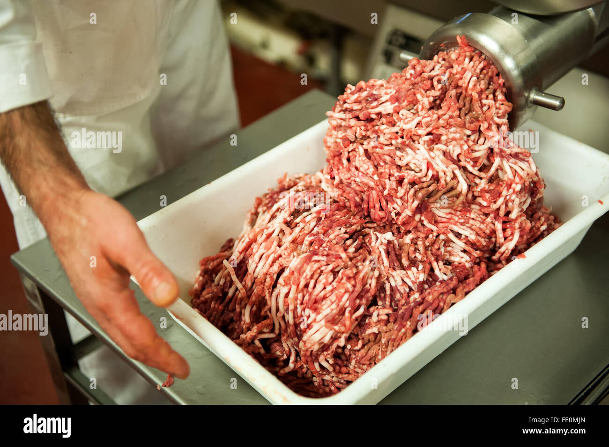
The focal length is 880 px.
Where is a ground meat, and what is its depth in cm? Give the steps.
Location: (379, 226)
Endpoints: (248, 351), (507, 101)
Size in the image = √((507 - 248)² + (351 - 101)²) = 360 px
Physical size ≈ 35.0 cm
Depth = focal length × physical size / size in the image = 880 × 35.0 / 360 = 85.6 cm
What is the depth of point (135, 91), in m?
1.07
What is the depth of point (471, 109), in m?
0.87
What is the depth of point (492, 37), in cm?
85.4
